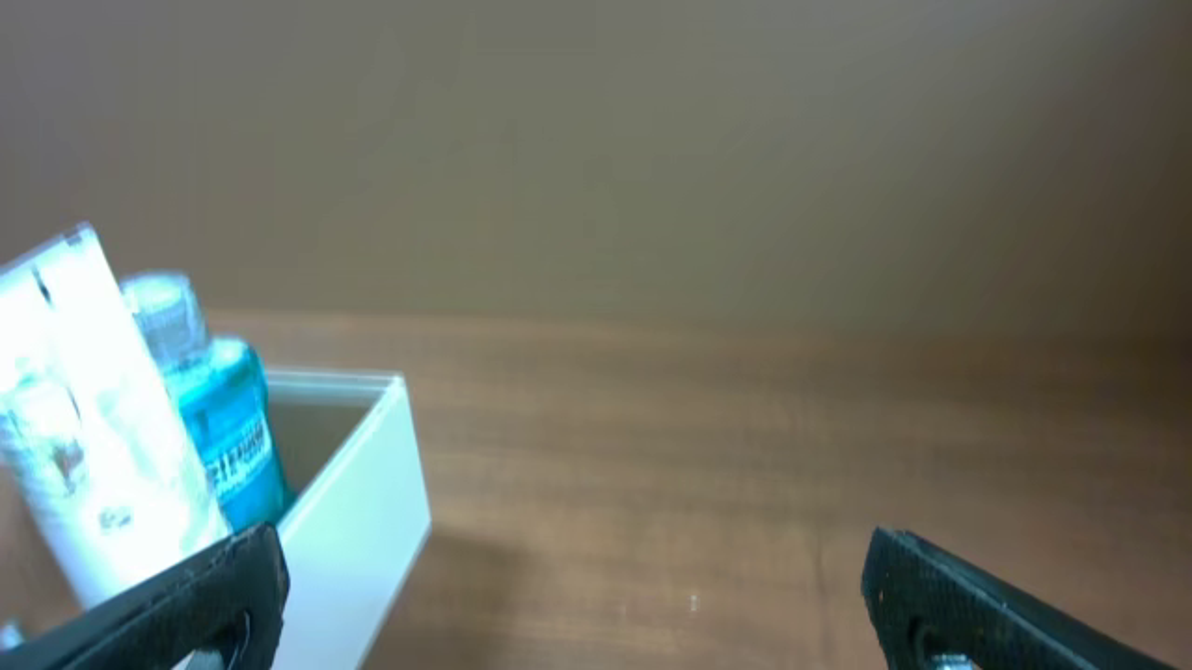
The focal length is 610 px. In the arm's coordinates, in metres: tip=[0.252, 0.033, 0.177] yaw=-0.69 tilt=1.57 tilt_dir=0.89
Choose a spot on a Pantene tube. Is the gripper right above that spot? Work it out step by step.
Pantene tube: at (97, 449)
Spot straight below the gripper: below the picture
Error right in the picture ≈ -0.140 m
Error up in the picture ≈ 0.066 m
Picture right, in the arm's axes = (cos(yaw), sin(yaw)) = (cos(-0.69), sin(-0.69)) = (0.771, -0.637)
Picture up, in the arm's axes = (-sin(yaw), cos(yaw)) = (0.637, 0.771)
Move = error right × picture right + error up × picture up = -0.140 × (0.771, -0.637) + 0.066 × (0.637, 0.771) = (-0.066, 0.140) m
Target = tip + move = (0.252, 0.033) + (-0.066, 0.140) = (0.186, 0.173) m
Distance to move = √((-0.066)² + 0.140²) = 0.155 m
Lined up (within 0.02 m)? 0.155 ≥ 0.02, so no
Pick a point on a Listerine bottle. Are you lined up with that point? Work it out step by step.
Listerine bottle: at (213, 373)
Spot straight below the gripper: below the picture
Error right in the picture ≈ -0.176 m
Error up in the picture ≈ 0.167 m
Picture right, in the arm's axes = (cos(yaw), sin(yaw)) = (cos(-0.69), sin(-0.69)) = (0.771, -0.637)
Picture up, in the arm's axes = (-sin(yaw), cos(yaw)) = (0.637, 0.771)
Move = error right × picture right + error up × picture up = -0.176 × (0.771, -0.637) + 0.167 × (0.637, 0.771) = (-0.029, 0.241) m
Target = tip + move = (0.252, 0.033) + (-0.029, 0.241) = (0.223, 0.274) m
Distance to move = √((-0.029)² + 0.241²) = 0.243 m
Lined up (within 0.02 m)? 0.243 ≥ 0.02, so no
